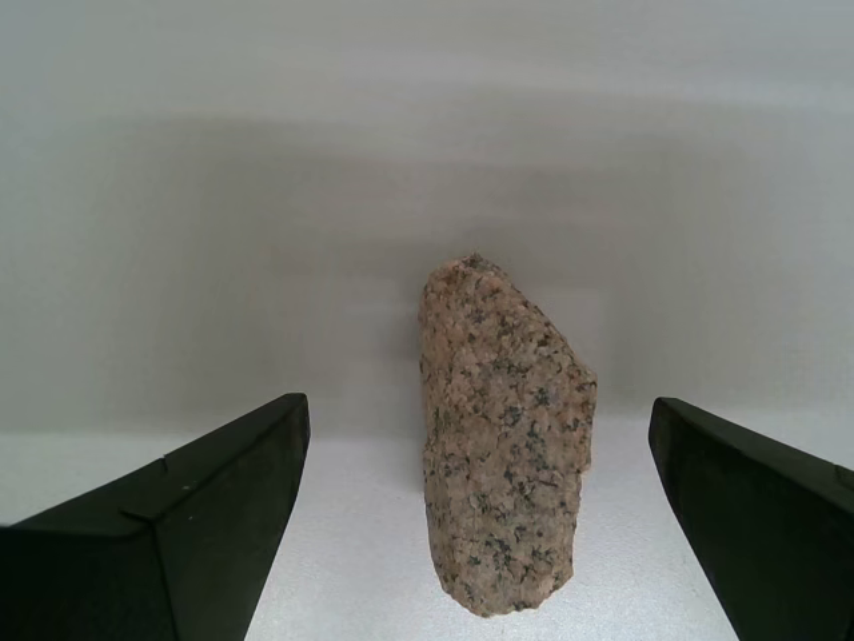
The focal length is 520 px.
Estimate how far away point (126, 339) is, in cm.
12.6
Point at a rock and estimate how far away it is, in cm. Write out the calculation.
Location: (509, 393)
Edge pixels: (429, 436), (590, 432)
Apparent size = sqrt((590 - 429)^2 + (436 - 432)^2) = 161 px
Real size: about 3.1 cm
Distance = focal length * real size / apparent size = 520 * 3.1 / 161 = 10.0 cm
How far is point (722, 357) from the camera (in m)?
0.14
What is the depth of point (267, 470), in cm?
8.5
